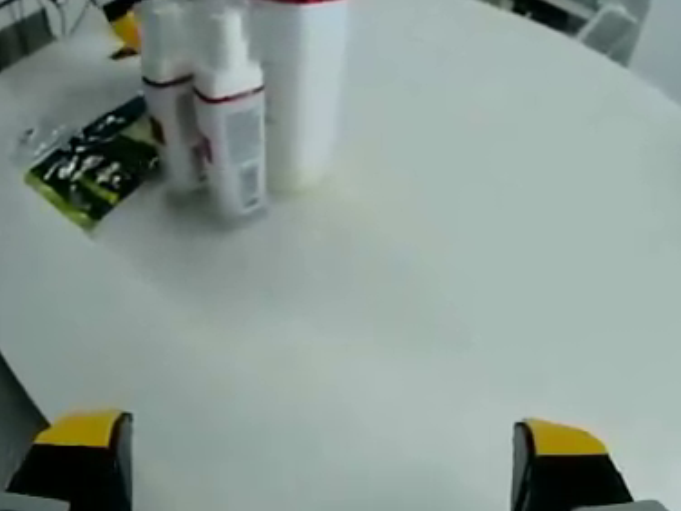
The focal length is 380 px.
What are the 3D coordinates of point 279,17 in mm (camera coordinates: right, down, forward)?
(-25, -106, 145)

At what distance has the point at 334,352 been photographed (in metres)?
0.170

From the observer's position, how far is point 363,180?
9.86 inches

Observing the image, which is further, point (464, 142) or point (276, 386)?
point (464, 142)

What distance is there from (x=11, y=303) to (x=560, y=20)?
9.710 ft

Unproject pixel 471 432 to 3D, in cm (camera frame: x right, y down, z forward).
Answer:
(6.0, 7.9, 15.1)

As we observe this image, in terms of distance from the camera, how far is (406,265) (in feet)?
0.681

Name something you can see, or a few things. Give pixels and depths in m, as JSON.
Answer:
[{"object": "counter", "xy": [504, 265], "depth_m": 0.216}]

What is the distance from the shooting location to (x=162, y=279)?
0.183m

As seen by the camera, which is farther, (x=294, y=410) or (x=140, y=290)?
(x=140, y=290)

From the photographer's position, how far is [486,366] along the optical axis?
6.83 inches

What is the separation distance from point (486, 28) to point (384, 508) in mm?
766

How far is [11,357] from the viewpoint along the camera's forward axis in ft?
0.449

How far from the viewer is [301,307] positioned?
0.184 metres

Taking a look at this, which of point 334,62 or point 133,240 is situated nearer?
point 334,62

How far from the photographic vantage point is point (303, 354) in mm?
168

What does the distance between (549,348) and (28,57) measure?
2.448 ft

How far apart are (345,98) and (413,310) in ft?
0.714
